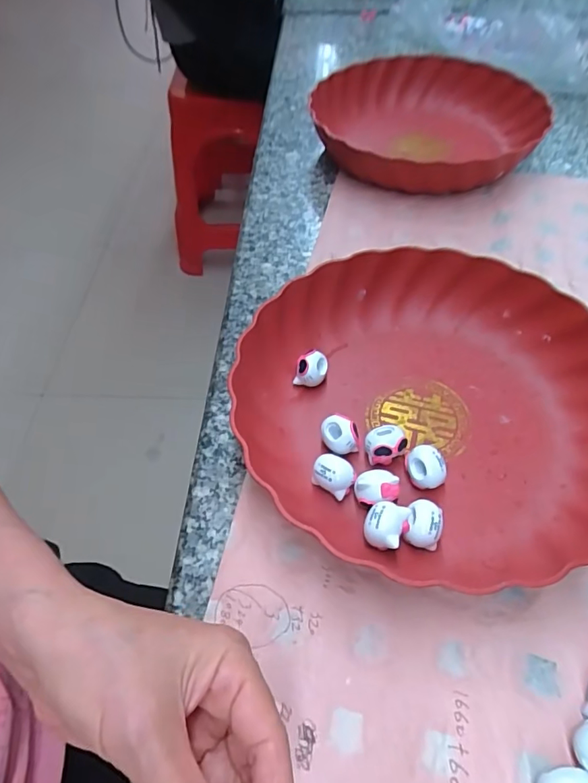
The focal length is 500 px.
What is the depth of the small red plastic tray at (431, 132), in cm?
53.9
